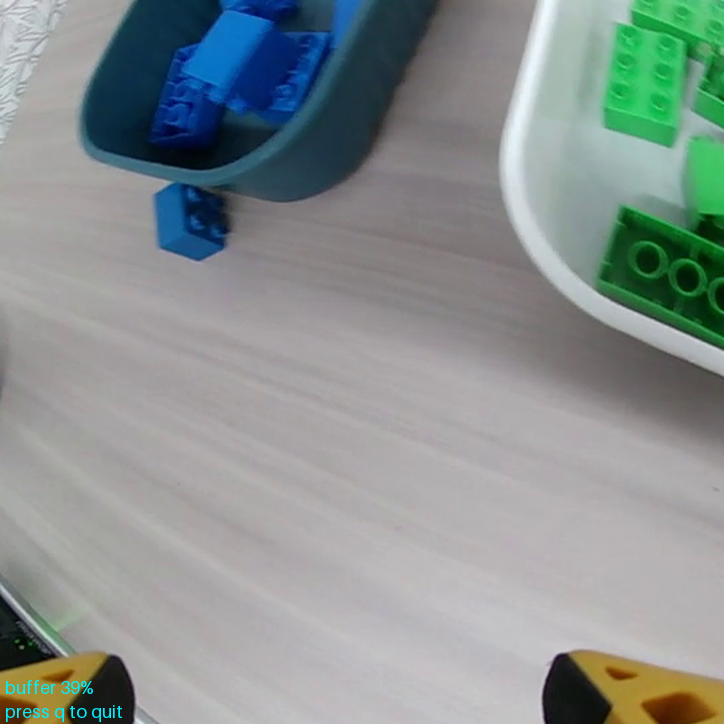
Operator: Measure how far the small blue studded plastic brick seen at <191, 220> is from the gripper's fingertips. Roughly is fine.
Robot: 23 cm
